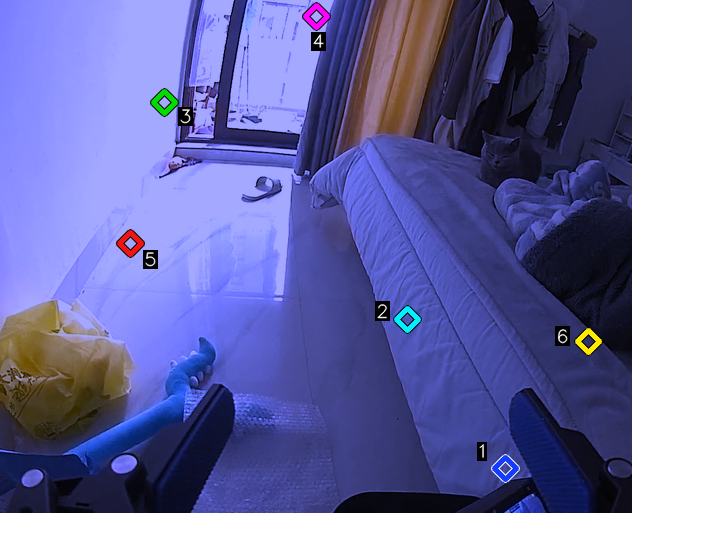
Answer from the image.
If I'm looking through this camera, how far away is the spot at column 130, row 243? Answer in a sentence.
Relative to the camera, the spot at column 130, row 243 sits at a depth of 4.0 ft.
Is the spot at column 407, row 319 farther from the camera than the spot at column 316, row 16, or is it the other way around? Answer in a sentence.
Out of the spot at column 407, row 319 and the spot at column 316, row 16, the one further from the camera is the spot at column 316, row 16.
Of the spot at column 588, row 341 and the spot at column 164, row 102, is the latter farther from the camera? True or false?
True
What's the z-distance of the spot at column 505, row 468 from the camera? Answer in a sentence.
The spot at column 505, row 468 appears at a camera distance of 1.1 ft.
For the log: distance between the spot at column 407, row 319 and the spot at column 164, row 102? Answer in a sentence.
Between the spot at column 407, row 319 and the spot at column 164, row 102, the distance is 5.5 ft.
